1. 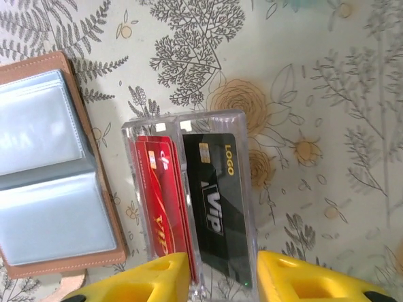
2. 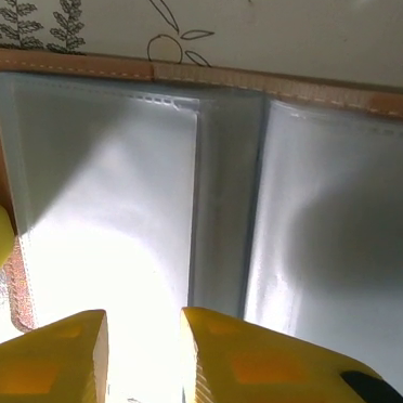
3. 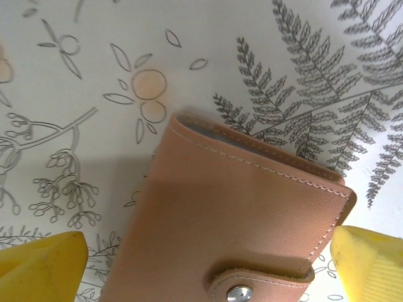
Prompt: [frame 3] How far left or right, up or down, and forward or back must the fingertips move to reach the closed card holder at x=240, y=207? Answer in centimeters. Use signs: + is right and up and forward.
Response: +1.1, +1.8, -0.3

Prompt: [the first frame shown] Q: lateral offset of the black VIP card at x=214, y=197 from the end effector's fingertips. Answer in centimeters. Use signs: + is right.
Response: -0.4

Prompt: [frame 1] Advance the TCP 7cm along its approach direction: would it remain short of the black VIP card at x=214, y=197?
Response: nope

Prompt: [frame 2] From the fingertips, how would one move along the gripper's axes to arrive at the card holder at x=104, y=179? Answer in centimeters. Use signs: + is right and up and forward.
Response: -1.0, +2.6, +2.3

